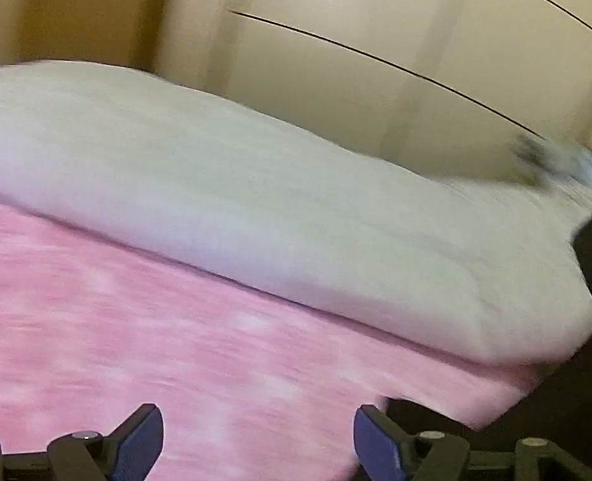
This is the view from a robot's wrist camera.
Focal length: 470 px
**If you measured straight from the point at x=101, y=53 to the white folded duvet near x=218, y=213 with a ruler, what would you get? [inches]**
approx. 65.5 inches

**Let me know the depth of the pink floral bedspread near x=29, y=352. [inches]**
approx. 22.9 inches

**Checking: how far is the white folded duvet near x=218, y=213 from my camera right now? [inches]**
approx. 32.2 inches

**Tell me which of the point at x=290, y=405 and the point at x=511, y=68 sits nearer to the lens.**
the point at x=290, y=405

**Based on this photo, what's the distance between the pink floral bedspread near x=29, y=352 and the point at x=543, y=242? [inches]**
approx. 43.5 inches

